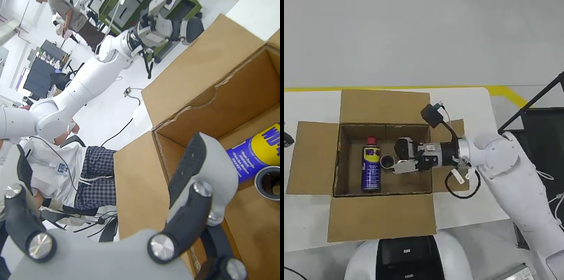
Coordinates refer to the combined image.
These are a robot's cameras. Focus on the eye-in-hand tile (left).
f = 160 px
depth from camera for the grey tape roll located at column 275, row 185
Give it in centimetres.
approximately 30.4 cm
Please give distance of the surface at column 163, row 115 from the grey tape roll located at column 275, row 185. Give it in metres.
approximately 0.230 m
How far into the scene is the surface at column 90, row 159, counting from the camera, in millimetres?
approximately 928 mm
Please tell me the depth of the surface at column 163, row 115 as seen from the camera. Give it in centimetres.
approximately 35.4 cm
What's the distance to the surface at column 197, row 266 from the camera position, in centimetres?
approximately 22.2 cm
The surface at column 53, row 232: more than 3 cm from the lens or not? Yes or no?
yes
